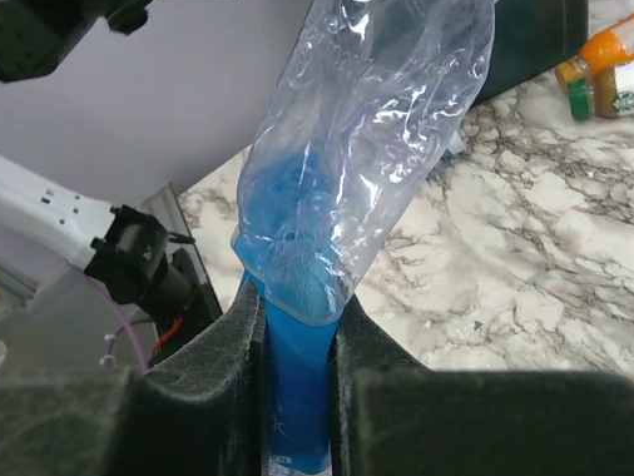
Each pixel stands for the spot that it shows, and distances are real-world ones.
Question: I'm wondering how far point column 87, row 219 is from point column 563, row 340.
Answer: 46.5 cm

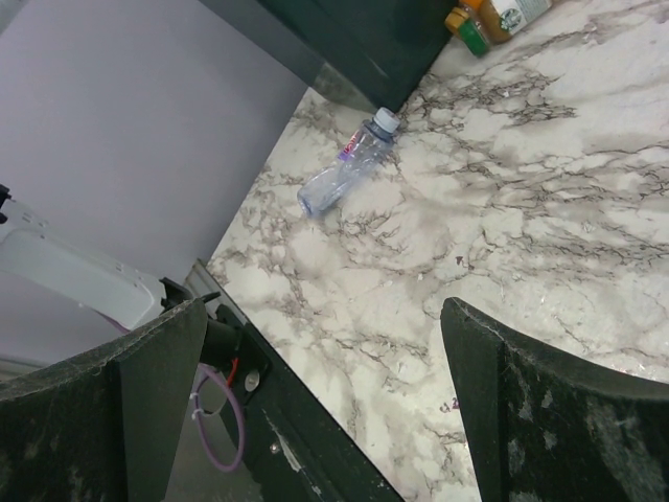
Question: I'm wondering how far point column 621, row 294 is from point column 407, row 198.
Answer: 25.0 cm

